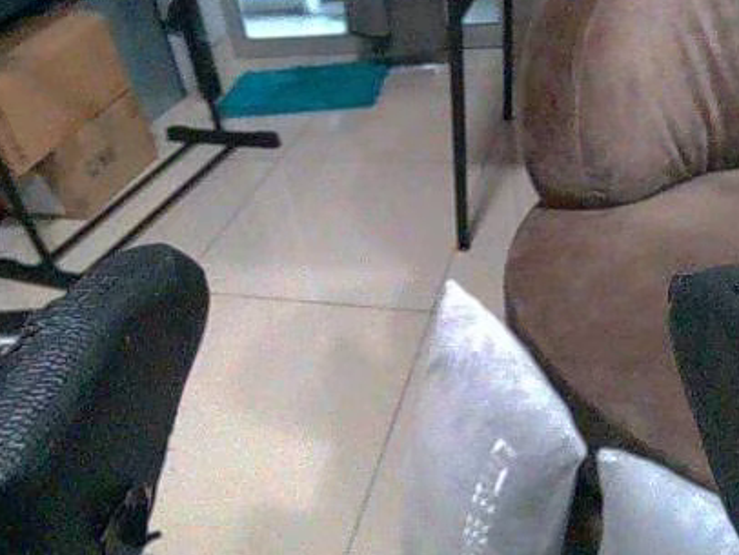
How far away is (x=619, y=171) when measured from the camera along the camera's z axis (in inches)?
34.91

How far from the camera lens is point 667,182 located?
92.9cm

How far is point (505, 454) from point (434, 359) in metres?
0.147

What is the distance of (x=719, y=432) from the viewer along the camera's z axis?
0.093 metres

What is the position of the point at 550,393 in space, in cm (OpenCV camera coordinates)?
(17.5, 11.2, 71.9)

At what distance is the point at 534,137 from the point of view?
2.920 feet

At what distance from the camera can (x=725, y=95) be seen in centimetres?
89.6

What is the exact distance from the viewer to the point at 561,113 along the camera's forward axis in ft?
2.809

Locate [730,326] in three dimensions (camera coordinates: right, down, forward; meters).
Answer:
(0.042, 0.006, 0.086)

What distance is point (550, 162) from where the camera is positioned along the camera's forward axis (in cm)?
89.2

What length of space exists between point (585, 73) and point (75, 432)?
85.3 cm

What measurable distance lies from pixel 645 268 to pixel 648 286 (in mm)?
30

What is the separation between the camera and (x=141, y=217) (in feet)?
5.980

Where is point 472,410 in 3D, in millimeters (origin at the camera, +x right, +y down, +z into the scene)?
(101, 128, 725)

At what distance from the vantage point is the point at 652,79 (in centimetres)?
85.9

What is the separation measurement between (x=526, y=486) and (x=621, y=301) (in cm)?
21.6

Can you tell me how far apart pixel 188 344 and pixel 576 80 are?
0.819m

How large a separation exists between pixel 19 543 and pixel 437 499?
2.432 ft
